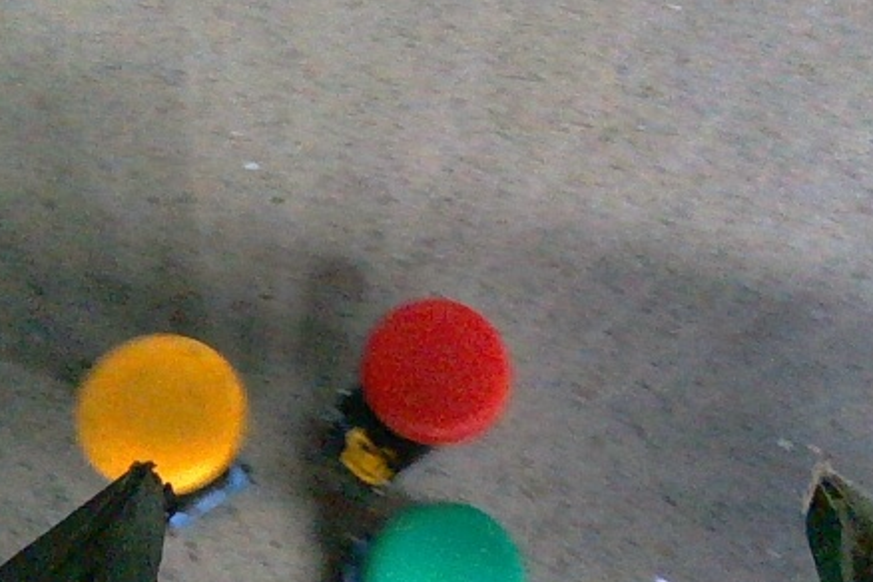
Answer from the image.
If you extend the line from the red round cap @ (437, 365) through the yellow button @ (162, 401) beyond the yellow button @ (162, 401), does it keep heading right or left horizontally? Left
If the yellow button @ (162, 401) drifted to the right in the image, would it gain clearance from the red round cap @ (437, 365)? No
